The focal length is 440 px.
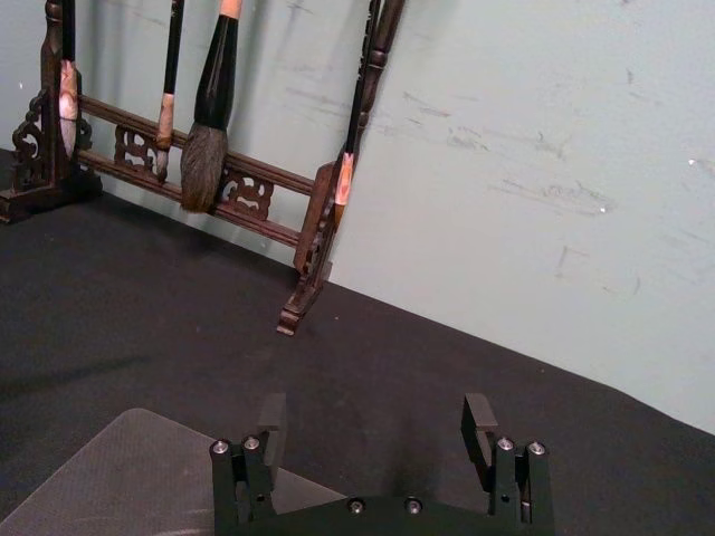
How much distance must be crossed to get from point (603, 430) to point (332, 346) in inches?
8.65

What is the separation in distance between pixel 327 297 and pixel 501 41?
0.241 meters

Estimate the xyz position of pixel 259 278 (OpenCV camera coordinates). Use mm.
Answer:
(-84, 9, 389)

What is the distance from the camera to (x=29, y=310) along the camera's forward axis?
280 millimetres

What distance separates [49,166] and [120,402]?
0.791 ft

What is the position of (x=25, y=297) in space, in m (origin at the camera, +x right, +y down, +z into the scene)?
(-0.219, 0.019, 0.289)

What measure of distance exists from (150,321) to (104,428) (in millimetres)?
92

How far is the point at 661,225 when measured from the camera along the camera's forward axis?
32.9 cm

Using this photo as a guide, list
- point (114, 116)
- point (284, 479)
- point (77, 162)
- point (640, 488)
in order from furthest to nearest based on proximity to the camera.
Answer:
point (77, 162)
point (114, 116)
point (640, 488)
point (284, 479)

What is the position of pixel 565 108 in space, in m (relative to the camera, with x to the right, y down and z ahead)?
(0.152, -0.115, 0.315)

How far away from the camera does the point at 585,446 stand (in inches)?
12.47

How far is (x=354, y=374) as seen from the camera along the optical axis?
31.4 centimetres

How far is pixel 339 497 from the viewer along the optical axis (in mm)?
229

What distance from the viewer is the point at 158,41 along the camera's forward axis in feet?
1.241

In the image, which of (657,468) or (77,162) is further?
(77,162)

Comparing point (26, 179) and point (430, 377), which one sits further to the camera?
point (26, 179)

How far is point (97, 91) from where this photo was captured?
0.410 m

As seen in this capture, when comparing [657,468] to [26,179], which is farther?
[26,179]

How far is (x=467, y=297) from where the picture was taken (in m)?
0.390

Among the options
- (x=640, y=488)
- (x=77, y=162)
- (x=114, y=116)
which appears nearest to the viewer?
(x=640, y=488)

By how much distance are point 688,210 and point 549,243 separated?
9.8 cm

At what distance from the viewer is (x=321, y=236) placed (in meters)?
0.325
